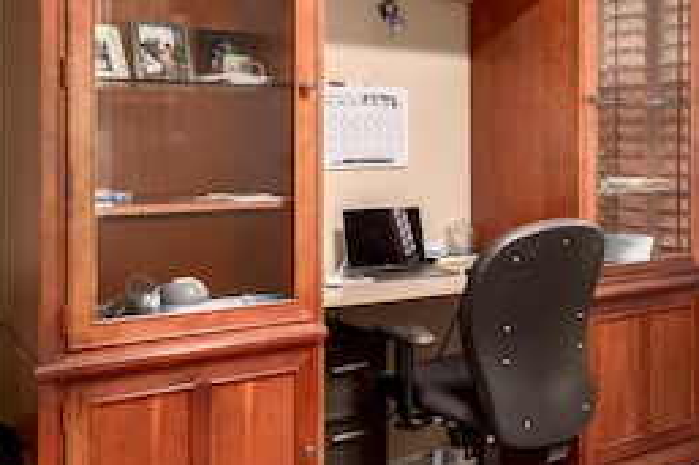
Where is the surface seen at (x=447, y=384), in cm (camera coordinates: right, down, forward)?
(32, 48, 266)

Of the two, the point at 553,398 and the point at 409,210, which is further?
the point at 409,210

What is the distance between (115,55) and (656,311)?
2.13 metres

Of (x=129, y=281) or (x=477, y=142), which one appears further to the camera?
(x=477, y=142)

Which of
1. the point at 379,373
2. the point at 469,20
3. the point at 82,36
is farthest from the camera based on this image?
the point at 469,20

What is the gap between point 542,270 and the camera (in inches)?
92.3

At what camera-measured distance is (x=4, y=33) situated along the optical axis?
101 inches

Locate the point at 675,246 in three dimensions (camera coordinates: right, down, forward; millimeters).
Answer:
(1326, 57, 3238)

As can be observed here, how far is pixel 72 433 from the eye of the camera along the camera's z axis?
2185 mm

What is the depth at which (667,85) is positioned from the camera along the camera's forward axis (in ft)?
10.4

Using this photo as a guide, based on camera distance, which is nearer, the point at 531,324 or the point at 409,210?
the point at 531,324

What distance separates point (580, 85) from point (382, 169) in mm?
854

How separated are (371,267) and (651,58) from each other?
138cm

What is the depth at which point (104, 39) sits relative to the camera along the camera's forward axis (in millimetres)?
2251

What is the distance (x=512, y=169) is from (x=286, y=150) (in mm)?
1141

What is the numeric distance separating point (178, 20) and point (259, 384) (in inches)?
41.7

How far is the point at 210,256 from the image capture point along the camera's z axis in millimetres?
2494

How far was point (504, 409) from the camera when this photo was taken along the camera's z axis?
2.38 m

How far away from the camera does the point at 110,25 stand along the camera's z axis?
2272 mm

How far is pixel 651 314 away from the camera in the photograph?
10.2 ft

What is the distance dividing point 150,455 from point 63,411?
0.25 m

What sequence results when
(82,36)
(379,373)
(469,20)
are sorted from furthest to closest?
1. (469,20)
2. (379,373)
3. (82,36)

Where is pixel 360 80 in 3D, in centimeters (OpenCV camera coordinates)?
(5, -60, 325)
